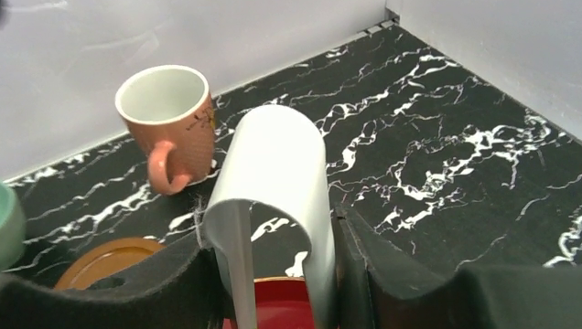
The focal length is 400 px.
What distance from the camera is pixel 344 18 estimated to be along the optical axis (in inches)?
24.57

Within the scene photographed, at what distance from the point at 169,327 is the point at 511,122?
0.497 meters

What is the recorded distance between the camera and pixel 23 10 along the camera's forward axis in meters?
0.388

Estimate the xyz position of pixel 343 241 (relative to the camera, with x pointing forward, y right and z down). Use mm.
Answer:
(102, 14, 20)

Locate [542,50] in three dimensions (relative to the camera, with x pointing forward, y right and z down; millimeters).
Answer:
(464, 304, -138)

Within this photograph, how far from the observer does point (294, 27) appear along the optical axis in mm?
580

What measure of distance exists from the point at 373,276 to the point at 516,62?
527 mm

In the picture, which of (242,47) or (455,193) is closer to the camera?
(455,193)

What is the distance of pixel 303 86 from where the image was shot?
521mm

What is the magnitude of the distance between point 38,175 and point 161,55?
19.4 cm

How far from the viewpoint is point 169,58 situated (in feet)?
1.651

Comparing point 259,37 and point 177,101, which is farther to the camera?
point 259,37

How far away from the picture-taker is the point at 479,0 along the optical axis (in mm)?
505

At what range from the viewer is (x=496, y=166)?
420 millimetres

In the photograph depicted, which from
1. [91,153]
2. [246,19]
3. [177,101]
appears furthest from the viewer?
[246,19]

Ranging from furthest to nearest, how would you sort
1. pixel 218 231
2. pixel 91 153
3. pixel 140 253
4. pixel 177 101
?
pixel 91 153, pixel 177 101, pixel 140 253, pixel 218 231

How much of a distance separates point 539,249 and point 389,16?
457mm

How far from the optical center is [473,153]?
1.424ft

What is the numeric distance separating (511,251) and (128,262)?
0.346 m

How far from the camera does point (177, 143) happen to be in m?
0.355

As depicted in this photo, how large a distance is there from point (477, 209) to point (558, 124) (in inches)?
7.09

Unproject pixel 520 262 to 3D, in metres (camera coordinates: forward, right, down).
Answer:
(0.347, 0.207, 0.089)

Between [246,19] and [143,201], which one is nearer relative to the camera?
[143,201]
